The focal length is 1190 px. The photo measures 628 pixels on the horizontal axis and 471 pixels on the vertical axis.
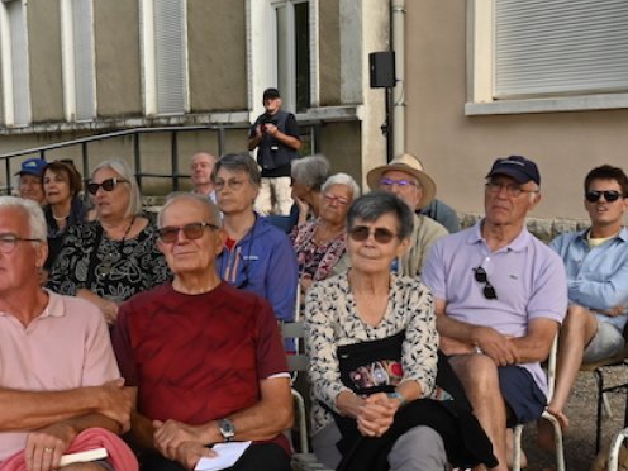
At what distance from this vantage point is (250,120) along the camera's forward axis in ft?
45.5

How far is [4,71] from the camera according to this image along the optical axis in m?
21.2

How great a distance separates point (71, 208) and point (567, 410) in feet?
9.95

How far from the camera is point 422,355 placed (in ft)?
13.4

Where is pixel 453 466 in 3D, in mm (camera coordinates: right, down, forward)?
(447, 747, 3907)

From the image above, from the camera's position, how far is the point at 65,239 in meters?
5.58

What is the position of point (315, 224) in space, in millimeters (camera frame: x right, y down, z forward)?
(3, -56, 6483)

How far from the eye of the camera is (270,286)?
5.43 metres

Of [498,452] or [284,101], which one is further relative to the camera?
[284,101]

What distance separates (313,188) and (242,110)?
712cm

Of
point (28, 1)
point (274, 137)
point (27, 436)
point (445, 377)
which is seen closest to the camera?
point (27, 436)

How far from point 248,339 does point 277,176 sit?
816 cm

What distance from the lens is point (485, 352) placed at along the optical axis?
4870 mm

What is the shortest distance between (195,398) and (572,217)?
6911 millimetres

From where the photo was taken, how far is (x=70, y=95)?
61.1 feet

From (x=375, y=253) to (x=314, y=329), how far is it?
334mm

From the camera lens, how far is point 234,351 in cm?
383

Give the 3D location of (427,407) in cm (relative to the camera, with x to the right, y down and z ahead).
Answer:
(35, 54, 382)

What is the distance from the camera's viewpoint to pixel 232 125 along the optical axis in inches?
555

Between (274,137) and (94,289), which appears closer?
(94,289)

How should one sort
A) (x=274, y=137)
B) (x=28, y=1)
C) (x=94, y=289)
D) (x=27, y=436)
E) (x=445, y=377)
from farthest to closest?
(x=28, y=1) → (x=274, y=137) → (x=94, y=289) → (x=445, y=377) → (x=27, y=436)

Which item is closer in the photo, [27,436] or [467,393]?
[27,436]

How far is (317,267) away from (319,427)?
2.14 meters
